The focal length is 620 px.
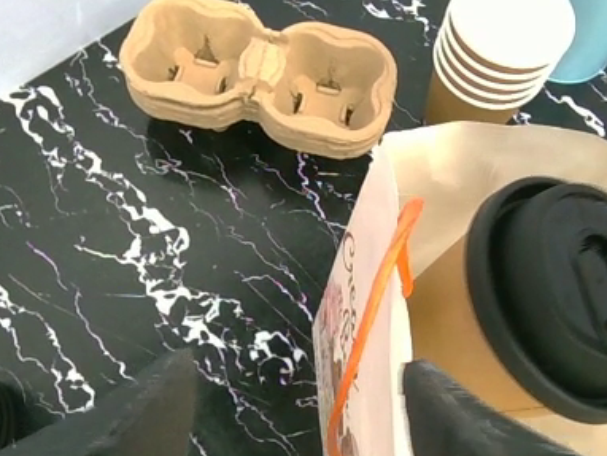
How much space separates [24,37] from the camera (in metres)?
0.529

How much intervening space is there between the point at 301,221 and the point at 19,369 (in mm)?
248

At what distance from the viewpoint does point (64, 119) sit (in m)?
0.551

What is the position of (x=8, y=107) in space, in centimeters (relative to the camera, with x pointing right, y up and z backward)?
(-25.7, 10.4, -55.3)

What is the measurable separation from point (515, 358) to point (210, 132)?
1.358 ft

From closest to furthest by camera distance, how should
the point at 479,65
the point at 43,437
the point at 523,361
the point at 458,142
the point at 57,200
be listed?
1. the point at 43,437
2. the point at 523,361
3. the point at 458,142
4. the point at 479,65
5. the point at 57,200

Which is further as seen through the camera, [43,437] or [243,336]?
[243,336]

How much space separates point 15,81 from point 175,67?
0.144 metres

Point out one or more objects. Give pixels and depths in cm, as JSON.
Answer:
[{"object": "lid", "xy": [569, 294], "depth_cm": 19.0}, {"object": "pulp cup carrier", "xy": [261, 64], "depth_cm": 49.9}]

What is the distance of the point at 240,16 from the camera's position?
52.4 centimetres

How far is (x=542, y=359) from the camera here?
188 mm

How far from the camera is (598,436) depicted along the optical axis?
10.70 inches

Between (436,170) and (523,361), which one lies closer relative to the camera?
(523,361)

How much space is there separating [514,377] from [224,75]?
0.415 metres

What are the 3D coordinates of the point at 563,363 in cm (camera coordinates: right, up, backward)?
(8.0, -4.1, -18.6)

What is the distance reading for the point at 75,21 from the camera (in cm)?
55.6

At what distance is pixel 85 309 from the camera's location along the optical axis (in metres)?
0.483

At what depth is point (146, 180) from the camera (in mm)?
532
